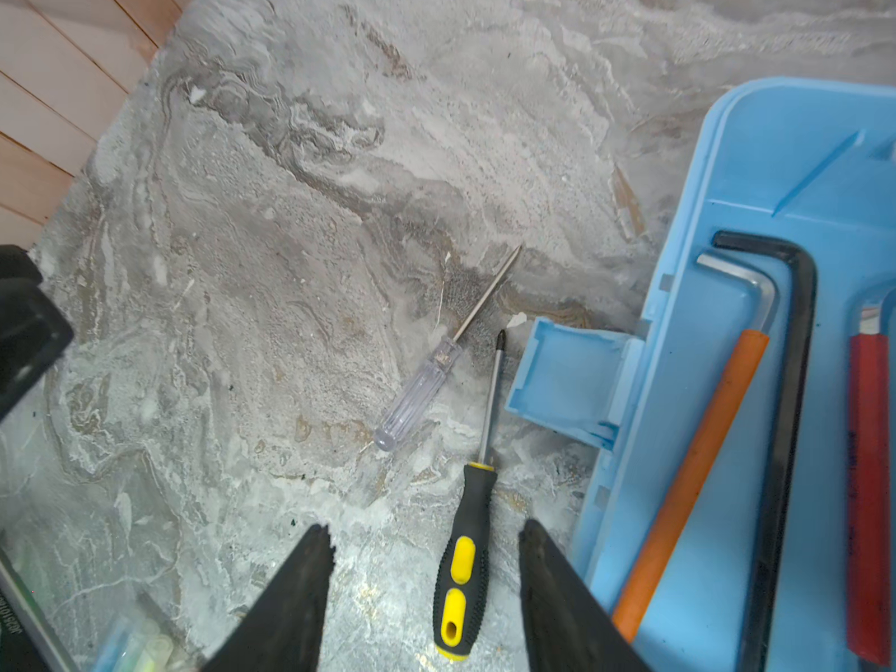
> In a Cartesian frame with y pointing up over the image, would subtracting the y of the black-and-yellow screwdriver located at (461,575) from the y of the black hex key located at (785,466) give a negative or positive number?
Positive
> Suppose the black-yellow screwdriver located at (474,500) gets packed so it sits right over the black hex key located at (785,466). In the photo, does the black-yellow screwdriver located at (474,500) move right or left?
Right
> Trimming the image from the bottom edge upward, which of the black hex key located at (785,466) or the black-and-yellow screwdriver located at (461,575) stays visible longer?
The black hex key
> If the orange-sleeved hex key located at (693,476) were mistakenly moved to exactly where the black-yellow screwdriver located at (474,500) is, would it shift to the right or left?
Left
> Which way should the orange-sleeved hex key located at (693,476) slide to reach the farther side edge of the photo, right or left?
Left
